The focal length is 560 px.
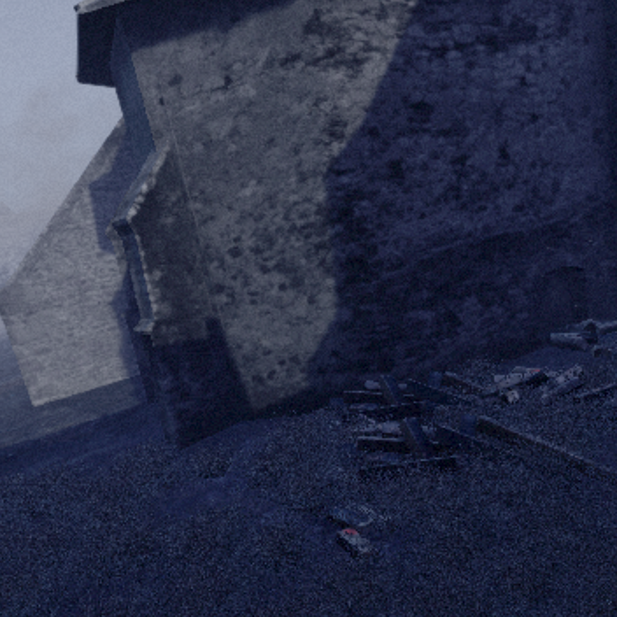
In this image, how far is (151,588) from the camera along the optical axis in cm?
562

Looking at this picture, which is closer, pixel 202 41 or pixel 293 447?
pixel 293 447

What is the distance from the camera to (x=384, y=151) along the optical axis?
926 cm

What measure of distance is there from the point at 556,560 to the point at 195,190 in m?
7.86

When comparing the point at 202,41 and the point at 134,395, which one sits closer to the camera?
the point at 202,41

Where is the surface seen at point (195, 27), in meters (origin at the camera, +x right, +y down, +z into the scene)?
(-1.78, -4.44, 9.30)

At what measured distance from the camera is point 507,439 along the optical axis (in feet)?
22.0

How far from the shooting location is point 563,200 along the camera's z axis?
10908mm

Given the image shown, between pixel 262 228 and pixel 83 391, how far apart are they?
30.9ft

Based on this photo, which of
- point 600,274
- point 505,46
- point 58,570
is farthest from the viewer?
point 600,274

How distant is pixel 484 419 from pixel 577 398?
67.0 inches

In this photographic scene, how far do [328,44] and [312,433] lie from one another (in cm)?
590

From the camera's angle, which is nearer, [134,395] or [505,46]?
[505,46]

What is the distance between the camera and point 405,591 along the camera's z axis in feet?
15.0

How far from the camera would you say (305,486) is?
682 cm

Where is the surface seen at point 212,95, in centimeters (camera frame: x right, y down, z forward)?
(-154, -344, 946)

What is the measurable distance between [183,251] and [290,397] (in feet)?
10.6

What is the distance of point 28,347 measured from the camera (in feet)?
51.0

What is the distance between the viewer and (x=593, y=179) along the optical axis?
1119 centimetres

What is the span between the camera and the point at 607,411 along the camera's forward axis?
6.97 metres

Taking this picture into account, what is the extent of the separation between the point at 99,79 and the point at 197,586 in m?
11.3

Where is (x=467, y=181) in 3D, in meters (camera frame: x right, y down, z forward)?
(2.79, -2.19, 9.92)

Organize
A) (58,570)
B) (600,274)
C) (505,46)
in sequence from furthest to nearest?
(600,274)
(505,46)
(58,570)
